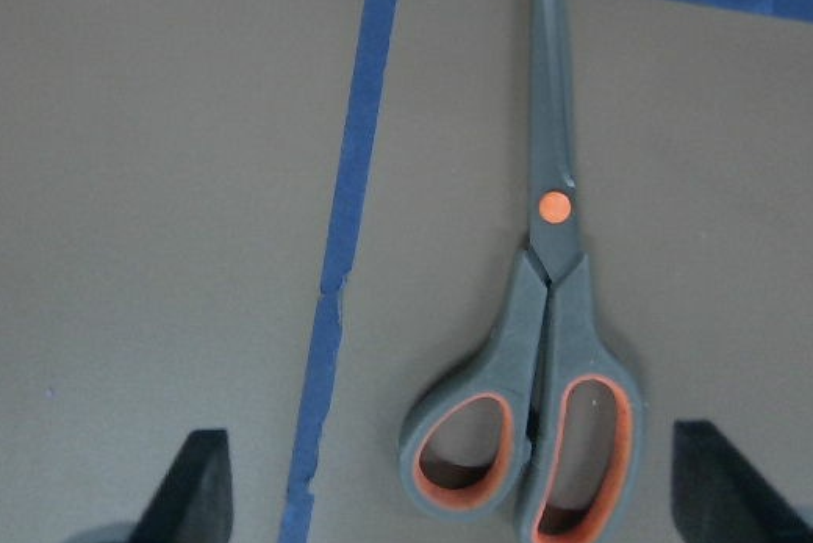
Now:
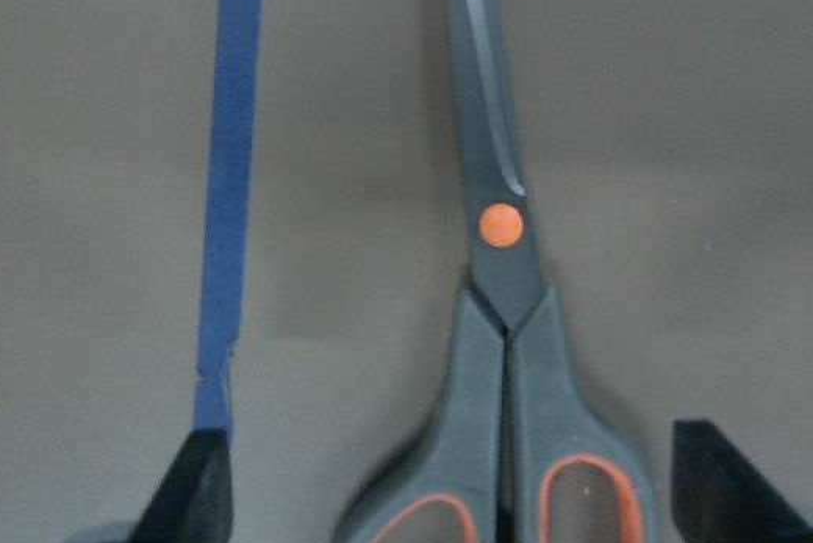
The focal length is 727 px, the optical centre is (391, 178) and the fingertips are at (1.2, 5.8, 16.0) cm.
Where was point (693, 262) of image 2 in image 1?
[692, 245]
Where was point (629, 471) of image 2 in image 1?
[627, 390]
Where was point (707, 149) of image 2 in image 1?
[712, 164]
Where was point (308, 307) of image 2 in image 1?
[405, 251]
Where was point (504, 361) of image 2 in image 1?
[546, 304]
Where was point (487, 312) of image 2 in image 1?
[537, 267]
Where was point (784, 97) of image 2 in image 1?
[774, 132]
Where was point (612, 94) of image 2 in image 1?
[646, 118]
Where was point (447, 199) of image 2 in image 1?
[516, 183]
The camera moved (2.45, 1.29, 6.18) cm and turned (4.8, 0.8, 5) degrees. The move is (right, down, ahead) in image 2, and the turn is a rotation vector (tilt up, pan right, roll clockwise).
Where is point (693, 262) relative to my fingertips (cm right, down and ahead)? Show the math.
Match in image 1: (692, 245)
Lens distortion: small
Without the rotation = (692, 245) rotated by (-4.8, -0.8, -5) degrees = (690, 280)
Parallax in y = 280 - 262 = 18 px
Pixels from centre = 280 - 178 = 102 px
Depth = (focal length * move down - pixels from centre * move ahead) / parallax = (727 * 1.29 - 102 * 6.18) / 18 = (937.83 - 630.36) / 18 = 307.47 / 18 = 17.1 cm
Right of the camera = (x - centre x) * depth / focal length = (693 - 391) * 17.1 / 727 = 7.1 cm
Down from the camera = (y - centre y) * depth / focal length = (262 - 178) * 17.1 / 727 = 2.0 cm
From the fingertips = (right, down, depth) - fingertips = (7.1, 2.0, 17.1) - (1.2, 5.8, 16.0) = (5.9, -3.8, 1.1) cm
Would the fingertips close on that exact spot? no
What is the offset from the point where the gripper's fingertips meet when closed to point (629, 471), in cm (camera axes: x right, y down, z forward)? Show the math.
Match in image 1: (627, 390)
Lens distortion: small
Without the rotation = (627, 390) rotated by (-4.8, -0.8, -5) degrees = (643, 435)
Parallax in y = 435 - 471 = -36 px
Pixels from centre = 435 - 178 = 257 px
Depth = (focal length * move down - pixels from centre * move ahead) / parallax = (727 * 1.29 - 257 * 6.18) / (-36) = (937.83 - 1588.26) / (-36) = -650.43 / (-36) = 18.1 cm
Right of the camera = (x - centre x) * depth / focal length = (629 - 391) * 18.1 / 727 = 5.9 cm
Down from the camera = (y - centre y) * depth / focal length = (471 - 178) * 18.1 / 727 = 7.3 cm
From the fingertips = (right, down, depth) - fingertips = (5.9, 7.3, 18.1) - (1.2, 5.8, 16.0) = (4.7, 1.5, 2.1) cm
Would the fingertips close on that exact spot? no
